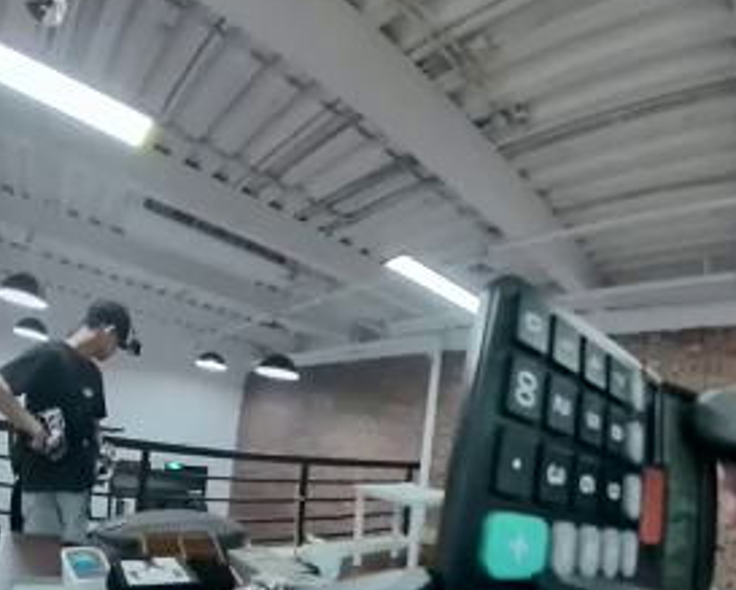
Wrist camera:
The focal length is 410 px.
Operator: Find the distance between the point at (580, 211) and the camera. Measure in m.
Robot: The point at (580, 211) sits about 2.79 m away.
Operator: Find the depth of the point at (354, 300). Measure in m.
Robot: 4.99 m.
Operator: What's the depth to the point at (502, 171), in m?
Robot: It's 2.45 m away.
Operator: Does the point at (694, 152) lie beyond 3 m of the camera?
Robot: no
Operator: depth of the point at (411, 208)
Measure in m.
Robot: It's 3.24 m away.
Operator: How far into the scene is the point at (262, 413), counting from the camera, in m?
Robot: Roughly 6.74 m from the viewpoint.
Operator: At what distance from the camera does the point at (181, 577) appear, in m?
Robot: 0.67 m.
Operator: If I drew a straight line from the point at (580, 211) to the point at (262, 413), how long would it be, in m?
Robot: Around 5.81 m, point to point.
